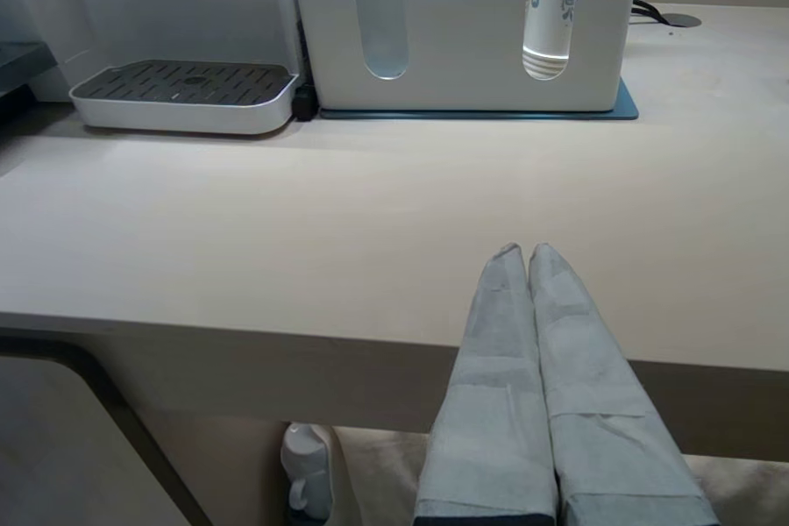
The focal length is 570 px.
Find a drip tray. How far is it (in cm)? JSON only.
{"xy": [206, 97], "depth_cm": 49.7}
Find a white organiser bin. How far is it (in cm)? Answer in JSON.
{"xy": [463, 75], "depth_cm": 51.1}
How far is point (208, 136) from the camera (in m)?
0.50
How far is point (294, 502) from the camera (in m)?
0.64
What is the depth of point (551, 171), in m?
0.46
